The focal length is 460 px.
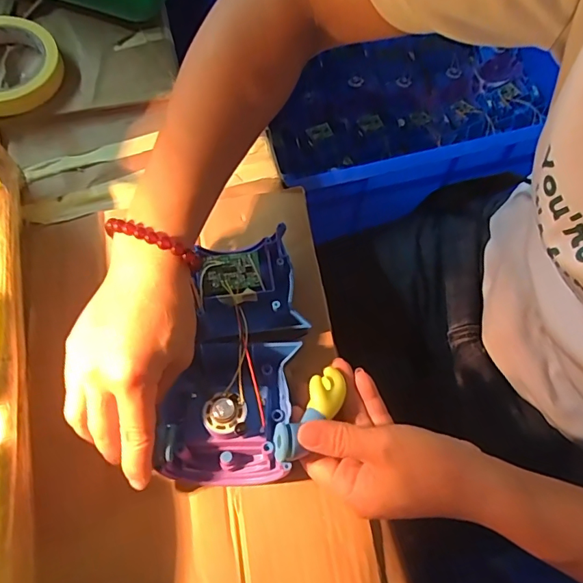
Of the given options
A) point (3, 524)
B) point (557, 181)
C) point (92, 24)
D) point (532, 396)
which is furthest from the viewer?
point (92, 24)

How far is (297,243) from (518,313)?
203 mm

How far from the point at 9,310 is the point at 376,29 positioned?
292 mm

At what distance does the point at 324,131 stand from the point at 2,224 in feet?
2.01

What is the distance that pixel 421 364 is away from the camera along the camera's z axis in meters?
0.52

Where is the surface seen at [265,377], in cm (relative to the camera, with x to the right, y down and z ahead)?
(-1.8, 5.9, 31.5)

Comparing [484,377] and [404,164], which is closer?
[484,377]

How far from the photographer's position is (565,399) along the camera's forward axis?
1.270 ft

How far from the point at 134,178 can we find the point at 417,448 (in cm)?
31.8

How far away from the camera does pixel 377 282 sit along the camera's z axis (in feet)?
1.83

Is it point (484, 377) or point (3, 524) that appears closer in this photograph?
point (3, 524)

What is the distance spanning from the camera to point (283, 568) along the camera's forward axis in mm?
285

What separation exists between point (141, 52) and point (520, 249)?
1.333ft

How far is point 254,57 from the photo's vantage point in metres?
0.28

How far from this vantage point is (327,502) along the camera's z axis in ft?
0.98

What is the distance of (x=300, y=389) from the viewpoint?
0.33m

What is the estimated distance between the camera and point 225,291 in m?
0.34

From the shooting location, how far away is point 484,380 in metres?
0.43

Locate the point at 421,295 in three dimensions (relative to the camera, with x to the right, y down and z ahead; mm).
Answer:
(146, 5, 518)

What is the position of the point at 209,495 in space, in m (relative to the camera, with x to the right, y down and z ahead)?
(-0.054, 0.134, 0.300)

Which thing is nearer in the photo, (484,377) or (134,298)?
(134,298)

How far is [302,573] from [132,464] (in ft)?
0.41

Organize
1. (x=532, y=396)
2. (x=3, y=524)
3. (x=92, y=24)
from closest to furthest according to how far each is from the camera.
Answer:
(x=3, y=524), (x=532, y=396), (x=92, y=24)
